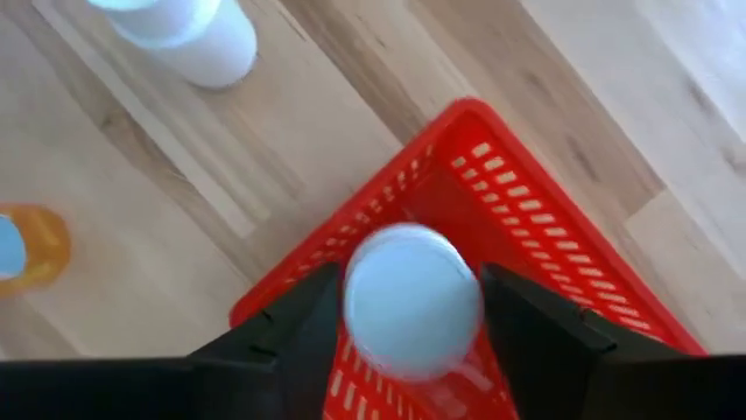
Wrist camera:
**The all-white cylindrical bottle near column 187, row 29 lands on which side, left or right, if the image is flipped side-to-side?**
right

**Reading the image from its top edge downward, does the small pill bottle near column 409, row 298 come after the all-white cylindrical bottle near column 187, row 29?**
yes

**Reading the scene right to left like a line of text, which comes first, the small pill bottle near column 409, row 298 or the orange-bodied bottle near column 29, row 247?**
the small pill bottle

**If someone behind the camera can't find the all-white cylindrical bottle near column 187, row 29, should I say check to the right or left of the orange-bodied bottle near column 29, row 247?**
right

